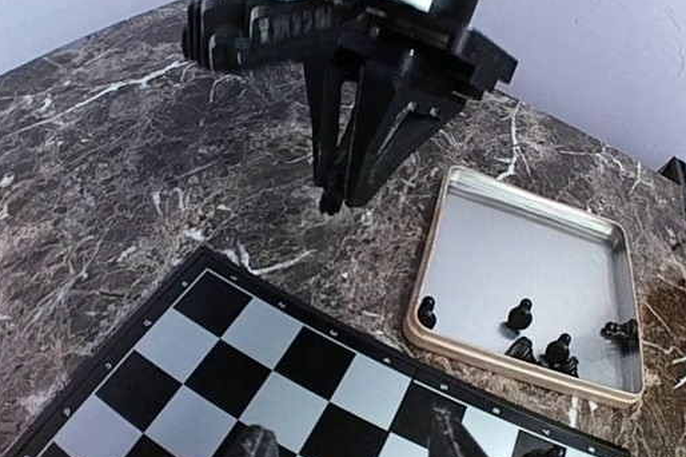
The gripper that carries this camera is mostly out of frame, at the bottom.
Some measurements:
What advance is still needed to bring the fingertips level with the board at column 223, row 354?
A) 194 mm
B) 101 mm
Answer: B)
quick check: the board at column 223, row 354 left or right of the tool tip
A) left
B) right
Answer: A)
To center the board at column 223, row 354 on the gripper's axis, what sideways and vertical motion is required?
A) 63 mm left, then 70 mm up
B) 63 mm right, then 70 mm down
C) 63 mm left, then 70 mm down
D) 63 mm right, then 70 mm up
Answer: C)
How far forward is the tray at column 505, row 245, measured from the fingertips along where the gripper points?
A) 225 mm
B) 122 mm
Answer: A)
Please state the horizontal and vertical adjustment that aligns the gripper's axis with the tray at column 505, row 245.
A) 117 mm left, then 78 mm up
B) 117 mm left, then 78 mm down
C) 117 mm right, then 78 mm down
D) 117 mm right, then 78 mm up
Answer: C)
